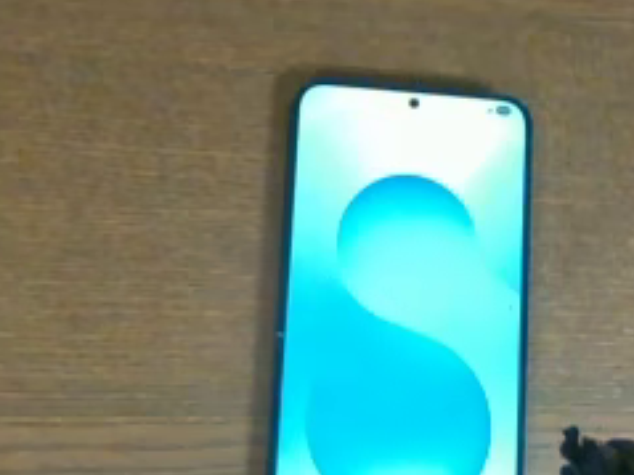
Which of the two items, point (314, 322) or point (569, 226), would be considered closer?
point (314, 322)

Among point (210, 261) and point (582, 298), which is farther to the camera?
point (582, 298)

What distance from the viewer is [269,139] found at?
27.6 cm

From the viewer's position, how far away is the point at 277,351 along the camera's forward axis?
0.874 feet

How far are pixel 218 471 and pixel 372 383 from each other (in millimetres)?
53

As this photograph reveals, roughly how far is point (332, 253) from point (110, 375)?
7.8 cm

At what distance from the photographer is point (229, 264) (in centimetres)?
27.0

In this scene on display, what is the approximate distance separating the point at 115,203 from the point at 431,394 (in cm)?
11.2

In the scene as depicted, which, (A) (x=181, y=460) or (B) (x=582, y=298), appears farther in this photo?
(B) (x=582, y=298)

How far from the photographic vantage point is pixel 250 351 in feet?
0.884

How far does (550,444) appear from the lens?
0.940ft

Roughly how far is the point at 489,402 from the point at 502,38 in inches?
4.66

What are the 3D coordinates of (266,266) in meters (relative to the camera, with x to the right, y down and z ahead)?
(-0.017, 0.009, 0.273)

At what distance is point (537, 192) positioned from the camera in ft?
0.962

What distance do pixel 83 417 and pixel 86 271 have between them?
4.4 centimetres

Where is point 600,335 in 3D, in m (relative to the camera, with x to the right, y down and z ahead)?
(0.089, 0.031, 0.293)

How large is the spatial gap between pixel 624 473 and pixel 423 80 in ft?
0.673

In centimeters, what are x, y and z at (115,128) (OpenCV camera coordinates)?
(-6.4, -3.4, 26.6)

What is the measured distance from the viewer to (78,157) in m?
0.263

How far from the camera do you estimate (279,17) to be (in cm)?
28.1

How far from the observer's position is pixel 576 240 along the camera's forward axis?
0.294m
